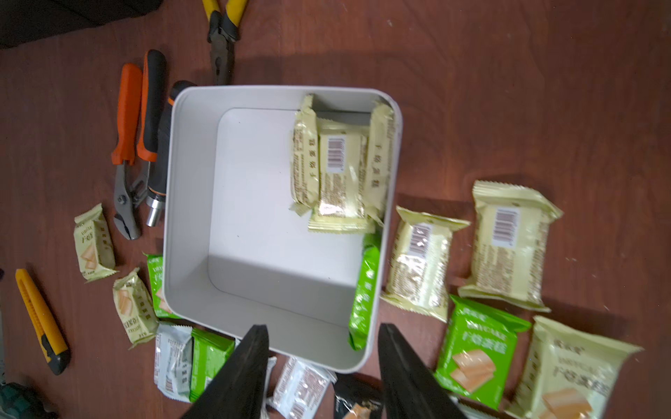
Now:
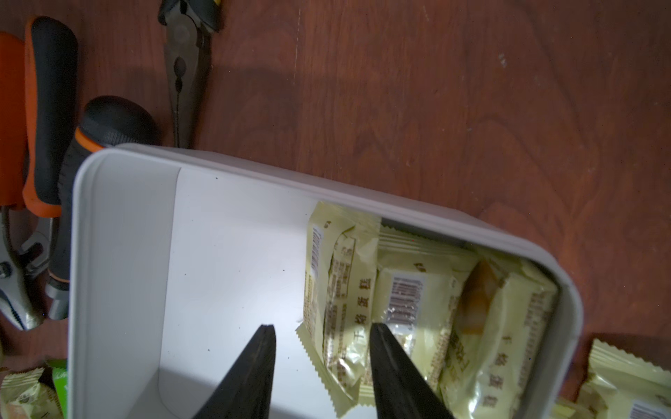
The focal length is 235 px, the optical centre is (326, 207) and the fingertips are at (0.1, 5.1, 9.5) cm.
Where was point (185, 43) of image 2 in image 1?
[220, 48]
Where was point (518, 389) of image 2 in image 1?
[388, 173]
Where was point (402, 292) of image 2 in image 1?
[334, 146]
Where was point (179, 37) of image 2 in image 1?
[217, 46]
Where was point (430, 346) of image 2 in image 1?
[355, 179]
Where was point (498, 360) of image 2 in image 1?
[376, 159]
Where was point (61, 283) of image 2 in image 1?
[156, 196]
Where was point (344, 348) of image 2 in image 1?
[305, 184]
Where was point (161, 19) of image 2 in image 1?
[208, 39]
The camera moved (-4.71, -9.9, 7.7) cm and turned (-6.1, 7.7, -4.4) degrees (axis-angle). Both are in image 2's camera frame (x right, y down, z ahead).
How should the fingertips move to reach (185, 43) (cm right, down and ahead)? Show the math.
In image 1: (220, 48)
Lens distortion: small, but non-square pixels can throw off triangulation
Estimated depth ≈ 12.9 cm
Right of the camera ≈ -7.8 cm
Down from the camera ≈ -8.4 cm
Offset = (right, down, depth) - fingertips = (-7.8, -8.4, 12.9) - (0.1, 5.1, 9.5) = (-7.9, -13.5, 3.4) cm
Would the fingertips close on that exact spot? no
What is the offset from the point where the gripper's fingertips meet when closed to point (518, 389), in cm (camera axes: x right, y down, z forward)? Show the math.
In image 1: (388, 173)
Lens distortion: small
Corrected for the turn = (388, 173) rotated by (6.1, -7.7, 4.4) degrees = (359, 152)
Shift in y = 152 - 389 = -237 px
Pixels from centre = 152 - 207 = -55 px
Depth = (focal length × move down - pixels from centre × move ahead) / shift = (235 × (-9.9) - (-55) × 7.7) / (-237) = (-2326.5 - (-423.5)) / (-237) = -1903 / (-237) = 8.0 cm
Right of the camera ≈ 6.6 cm
Down from the camera ≈ 5.9 cm
Offset = (right, down, depth) - fingertips = (6.6, 5.9, 8.0) - (0.1, 5.1, 9.5) = (6.5, 0.8, -1.5) cm
Would the fingertips close on that exact spot? no
